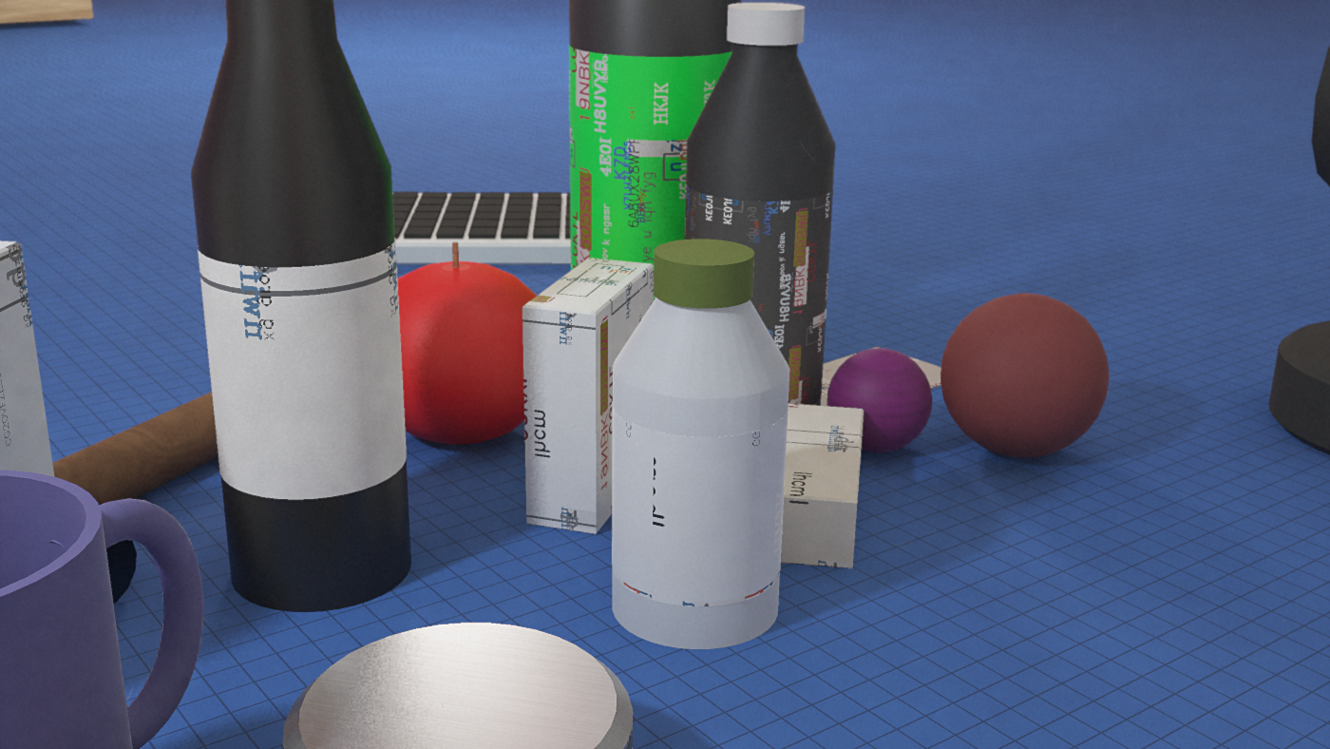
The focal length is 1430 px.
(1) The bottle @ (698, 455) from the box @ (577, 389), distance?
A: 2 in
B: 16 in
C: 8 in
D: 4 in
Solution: D
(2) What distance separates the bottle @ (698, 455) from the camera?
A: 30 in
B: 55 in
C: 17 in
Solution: C
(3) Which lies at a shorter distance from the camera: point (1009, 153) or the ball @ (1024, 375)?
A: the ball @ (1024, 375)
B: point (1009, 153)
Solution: A
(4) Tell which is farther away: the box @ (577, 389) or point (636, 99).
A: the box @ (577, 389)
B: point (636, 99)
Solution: B
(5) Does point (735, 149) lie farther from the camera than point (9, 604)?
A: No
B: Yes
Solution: B
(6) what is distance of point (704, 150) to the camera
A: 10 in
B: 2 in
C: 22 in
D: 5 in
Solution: C
